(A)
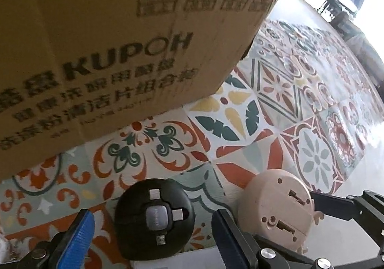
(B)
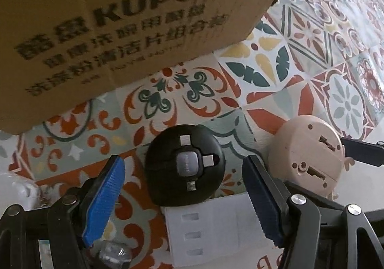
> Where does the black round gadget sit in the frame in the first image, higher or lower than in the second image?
Lower.
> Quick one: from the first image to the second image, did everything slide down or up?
Up.
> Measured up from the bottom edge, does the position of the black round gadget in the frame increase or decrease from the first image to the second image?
Increase.
